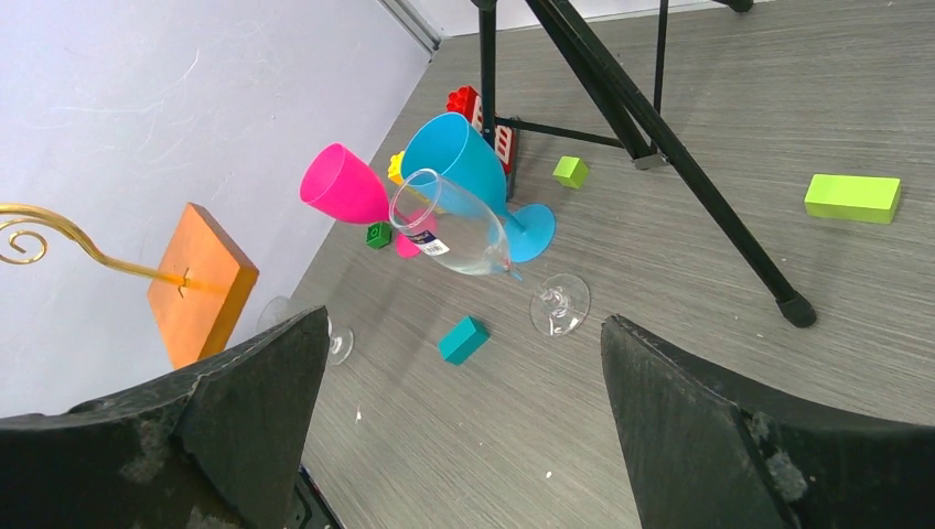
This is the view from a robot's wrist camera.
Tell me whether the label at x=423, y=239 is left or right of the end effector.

Left.

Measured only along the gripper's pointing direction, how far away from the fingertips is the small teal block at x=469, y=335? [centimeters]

Still 18.4 centimeters.

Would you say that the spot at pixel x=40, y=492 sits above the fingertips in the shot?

No.

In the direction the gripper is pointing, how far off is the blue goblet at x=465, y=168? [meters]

Looks like 0.251 meters.

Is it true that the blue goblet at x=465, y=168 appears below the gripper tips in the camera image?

No.

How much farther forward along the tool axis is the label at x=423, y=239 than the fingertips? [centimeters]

14.6 centimeters from the fingertips.

